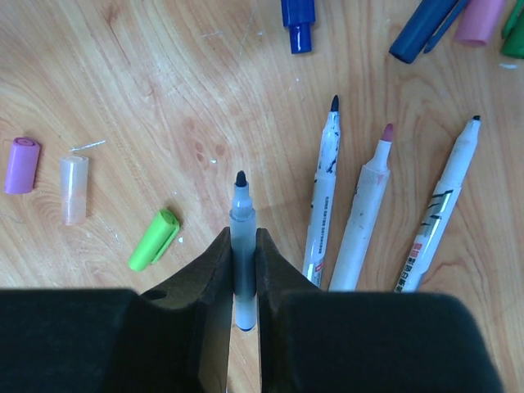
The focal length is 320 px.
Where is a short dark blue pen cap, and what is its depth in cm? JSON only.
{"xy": [430, 14], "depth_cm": 11.9}
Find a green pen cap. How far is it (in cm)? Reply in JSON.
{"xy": [164, 227], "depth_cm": 16.8}
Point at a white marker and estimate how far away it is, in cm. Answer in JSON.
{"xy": [326, 168], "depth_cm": 14.6}
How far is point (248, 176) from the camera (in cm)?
16.2
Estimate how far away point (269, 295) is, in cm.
7.3
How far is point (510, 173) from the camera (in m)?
0.144
